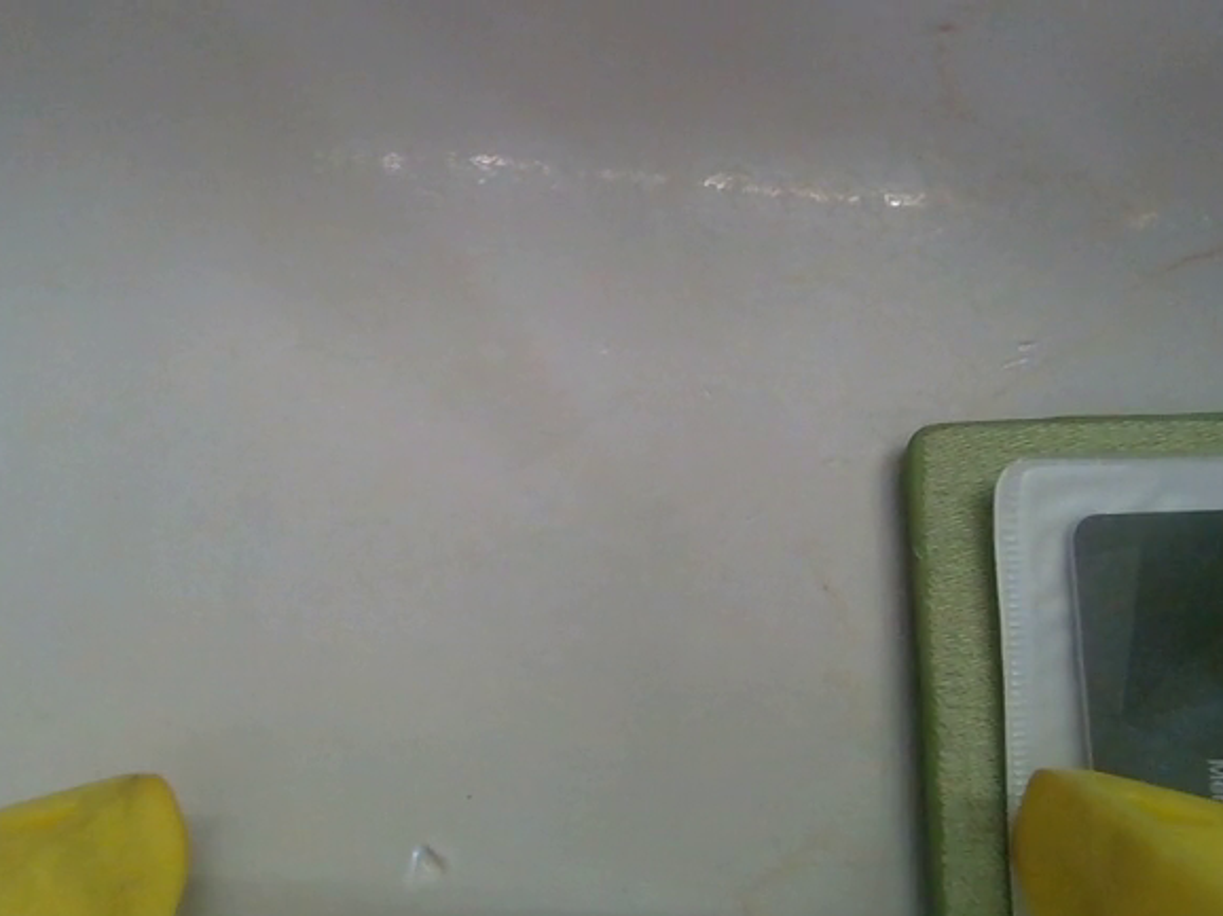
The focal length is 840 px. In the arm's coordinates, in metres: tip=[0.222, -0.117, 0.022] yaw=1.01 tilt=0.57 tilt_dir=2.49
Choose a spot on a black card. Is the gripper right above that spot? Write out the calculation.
Black card: at (1175, 633)
Going straight down, the gripper lands at: (592, 796)
Offset right in the picture ≈ 0.070 m
Offset up in the picture ≈ 0.019 m
Picture right, in the arm's axes = (cos(yaw), sin(yaw)) = (cos(1.01), sin(1.01)) = (0.532, 0.847)
Picture up, in the arm's axes = (-sin(yaw), cos(yaw)) = (-0.847, 0.532)
Move = offset right × picture right + offset up × picture up = 0.070 × (0.532, 0.847) + 0.019 × (-0.847, 0.532) = (0.021, 0.069) m
Target = tip + move = (0.222, -0.117) + (0.021, 0.069) = (0.243, -0.048) m
Distance to move = √(0.021² + 0.069²) = 0.072 m
Lined up (within 0.02 m)? 0.072 ≥ 0.02, so no
